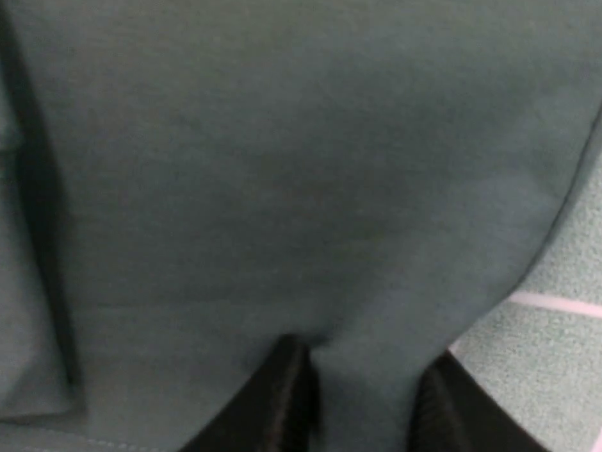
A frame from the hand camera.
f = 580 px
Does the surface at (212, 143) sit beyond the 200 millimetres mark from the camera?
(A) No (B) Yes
(A) No
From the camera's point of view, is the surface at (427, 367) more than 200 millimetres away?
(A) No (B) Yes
(A) No
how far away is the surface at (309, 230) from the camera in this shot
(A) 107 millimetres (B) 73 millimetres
(A) 107 millimetres
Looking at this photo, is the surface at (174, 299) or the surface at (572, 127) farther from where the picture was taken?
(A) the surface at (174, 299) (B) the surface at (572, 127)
(A) the surface at (174, 299)
